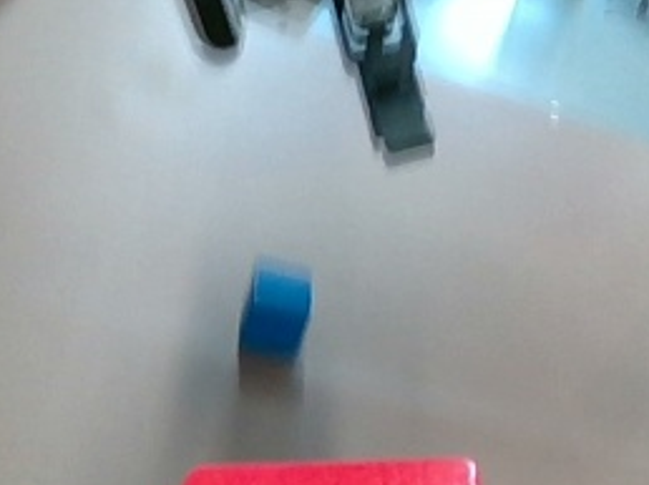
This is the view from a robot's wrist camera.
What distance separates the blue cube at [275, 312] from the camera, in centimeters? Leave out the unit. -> 80.7
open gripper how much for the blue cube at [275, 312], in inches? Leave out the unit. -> 2.1
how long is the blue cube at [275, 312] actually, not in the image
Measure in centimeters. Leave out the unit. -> 8.4
